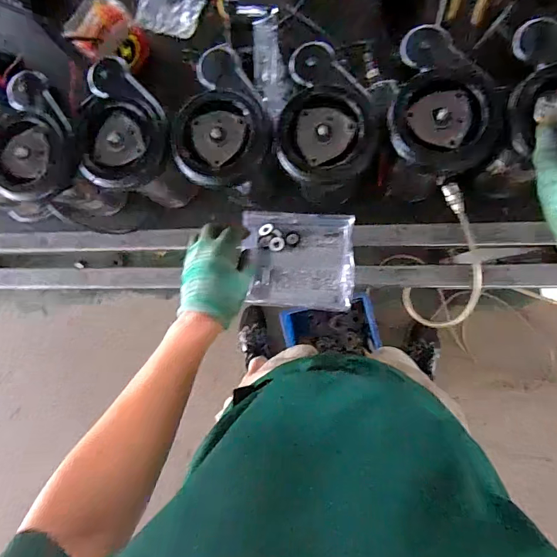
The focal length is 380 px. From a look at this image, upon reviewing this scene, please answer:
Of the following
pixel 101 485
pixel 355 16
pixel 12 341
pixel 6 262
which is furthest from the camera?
pixel 12 341

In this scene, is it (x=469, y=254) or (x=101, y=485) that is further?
(x=469, y=254)

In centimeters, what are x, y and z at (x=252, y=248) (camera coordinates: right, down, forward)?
(-4.1, -4.9, 60.1)

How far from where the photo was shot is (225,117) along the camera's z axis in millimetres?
451

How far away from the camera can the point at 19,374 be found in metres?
1.579

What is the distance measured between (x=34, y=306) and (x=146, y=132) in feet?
4.334

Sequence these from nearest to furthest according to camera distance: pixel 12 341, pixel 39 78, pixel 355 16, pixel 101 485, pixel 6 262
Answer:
pixel 101 485 < pixel 39 78 < pixel 355 16 < pixel 6 262 < pixel 12 341

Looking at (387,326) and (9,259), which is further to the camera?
(9,259)

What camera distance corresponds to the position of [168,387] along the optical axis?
0.433m

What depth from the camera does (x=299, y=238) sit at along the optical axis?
60.1cm

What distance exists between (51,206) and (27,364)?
1.250m

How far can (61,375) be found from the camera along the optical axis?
1.660m

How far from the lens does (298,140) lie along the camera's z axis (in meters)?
0.441

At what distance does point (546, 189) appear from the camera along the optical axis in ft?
1.201

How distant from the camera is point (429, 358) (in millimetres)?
1248

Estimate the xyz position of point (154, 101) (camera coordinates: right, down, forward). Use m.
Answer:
(-0.155, -0.223, 0.469)

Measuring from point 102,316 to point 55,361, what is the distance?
299 mm

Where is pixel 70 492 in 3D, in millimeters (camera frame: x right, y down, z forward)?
(-192, 197, 364)

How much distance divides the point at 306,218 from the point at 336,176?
0.080 meters

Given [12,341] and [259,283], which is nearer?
[259,283]

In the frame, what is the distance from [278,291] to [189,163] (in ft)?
0.796

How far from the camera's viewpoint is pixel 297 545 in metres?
0.225

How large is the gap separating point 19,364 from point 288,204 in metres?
1.515
